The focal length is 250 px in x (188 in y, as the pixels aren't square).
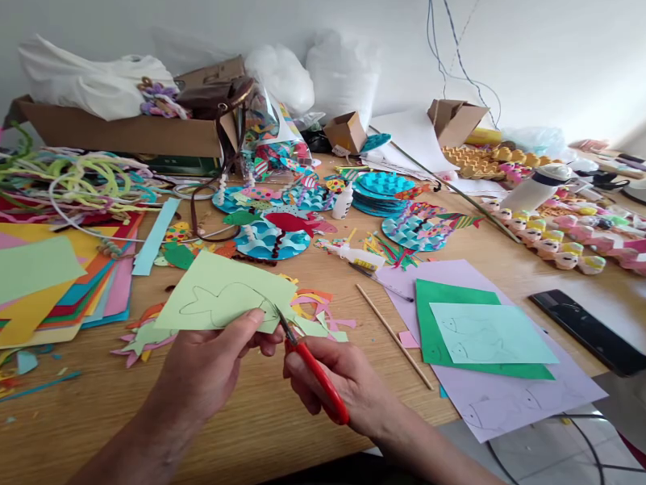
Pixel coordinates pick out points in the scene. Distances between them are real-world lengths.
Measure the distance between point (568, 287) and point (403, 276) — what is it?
1.132 ft

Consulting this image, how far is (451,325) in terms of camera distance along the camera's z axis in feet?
1.240

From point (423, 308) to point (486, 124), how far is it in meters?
1.460

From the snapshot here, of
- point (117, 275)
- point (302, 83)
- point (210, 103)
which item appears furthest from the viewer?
point (302, 83)

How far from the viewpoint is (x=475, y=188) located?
80.4 centimetres

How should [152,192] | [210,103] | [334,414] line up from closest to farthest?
[334,414] < [210,103] < [152,192]

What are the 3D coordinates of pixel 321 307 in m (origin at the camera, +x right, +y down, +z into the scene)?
(-0.002, 0.126, 0.375)

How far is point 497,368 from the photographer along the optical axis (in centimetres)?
33.3

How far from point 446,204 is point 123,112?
0.762m

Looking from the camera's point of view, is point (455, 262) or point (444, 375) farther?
point (455, 262)

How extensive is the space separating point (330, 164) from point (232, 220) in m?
0.527

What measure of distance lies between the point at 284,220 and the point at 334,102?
77.7cm

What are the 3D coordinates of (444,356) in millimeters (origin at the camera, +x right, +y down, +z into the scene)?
(160, 201, 337)

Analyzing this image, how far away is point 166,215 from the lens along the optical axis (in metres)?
0.479

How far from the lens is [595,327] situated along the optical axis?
0.413 meters

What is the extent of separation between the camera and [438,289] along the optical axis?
432mm

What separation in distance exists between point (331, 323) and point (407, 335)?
0.108 metres

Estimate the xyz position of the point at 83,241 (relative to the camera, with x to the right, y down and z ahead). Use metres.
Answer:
(-0.380, -0.003, 0.407)

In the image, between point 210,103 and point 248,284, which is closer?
point 248,284

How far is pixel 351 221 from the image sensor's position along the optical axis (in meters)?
0.567

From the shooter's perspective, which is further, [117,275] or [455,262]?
[455,262]

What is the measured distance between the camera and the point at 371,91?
0.856m

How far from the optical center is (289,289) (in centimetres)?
21.6
